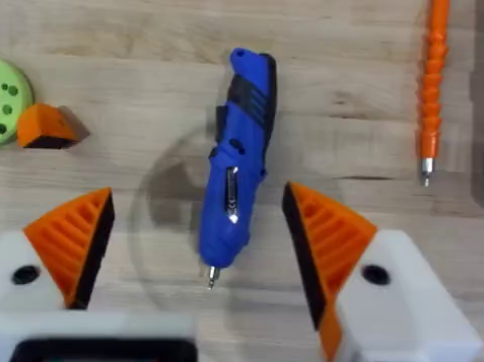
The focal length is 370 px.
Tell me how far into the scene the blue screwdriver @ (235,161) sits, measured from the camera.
33.7 centimeters
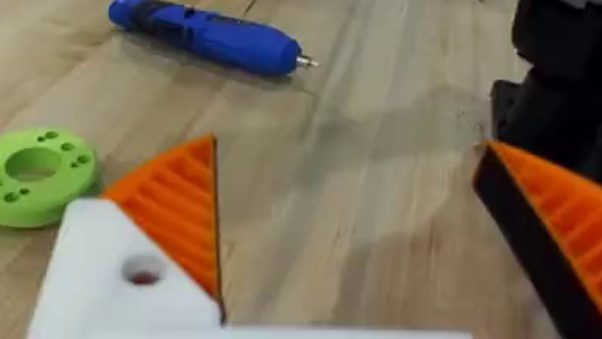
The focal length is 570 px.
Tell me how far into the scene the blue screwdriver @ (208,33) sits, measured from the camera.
55.5 centimeters
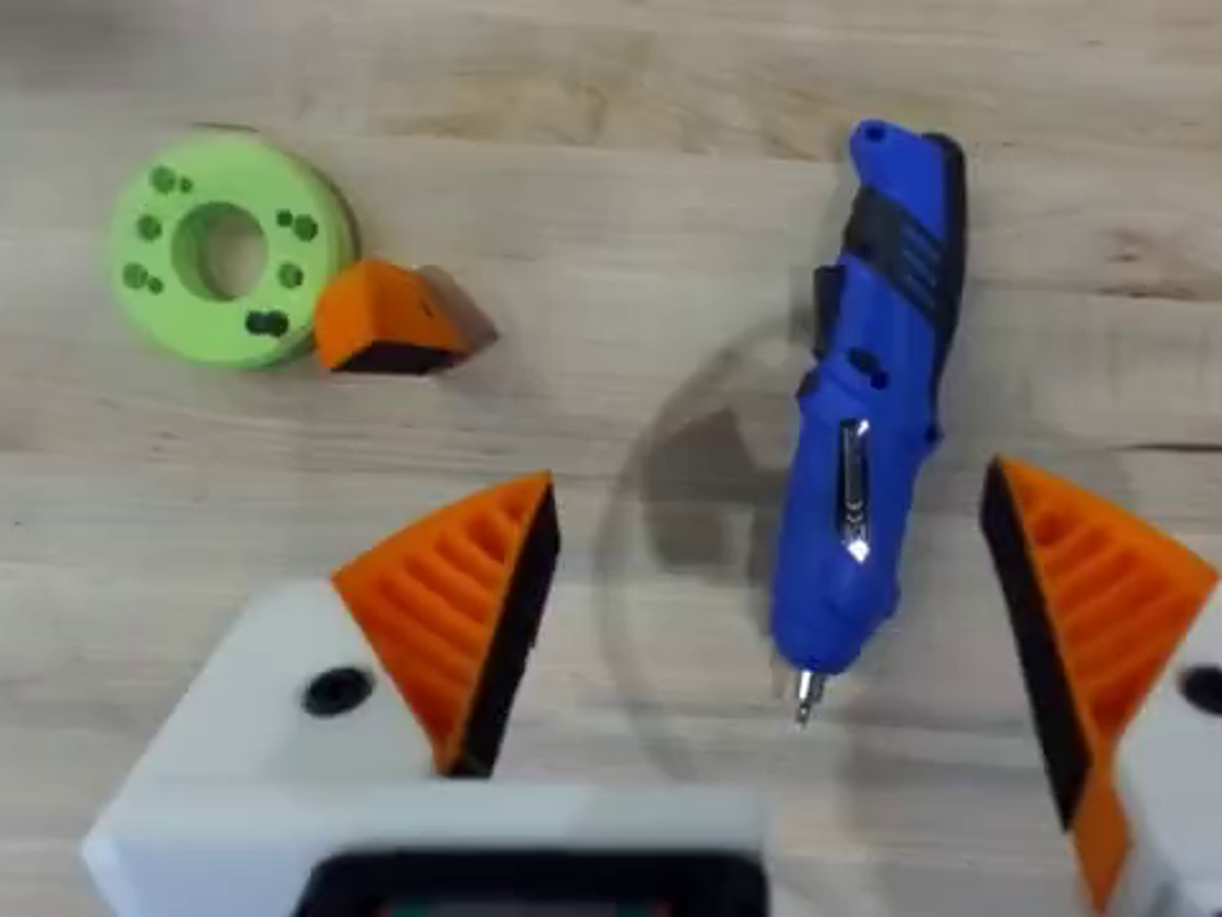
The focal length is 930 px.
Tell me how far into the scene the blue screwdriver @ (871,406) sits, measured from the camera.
33.7 centimeters
